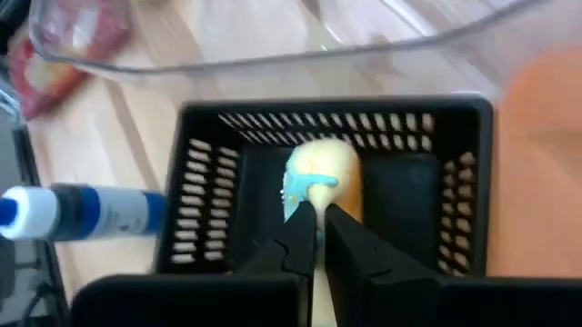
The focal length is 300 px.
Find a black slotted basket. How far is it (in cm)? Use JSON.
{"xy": [419, 137], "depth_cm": 14.9}
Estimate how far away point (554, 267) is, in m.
0.136
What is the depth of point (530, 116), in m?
0.148
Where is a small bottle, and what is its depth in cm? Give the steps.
Location: (64, 213)
Opposite edges: (83, 185), (83, 239)
Apparent size = 239 - 185 = 54 px
True size ≈ 3.2 cm
Distance = focal length * true size / apparent size = 300 * 3.2 / 54 = 17.8 cm
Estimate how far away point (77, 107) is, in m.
0.307
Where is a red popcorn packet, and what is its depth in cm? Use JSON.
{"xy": [85, 28], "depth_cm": 30.3}
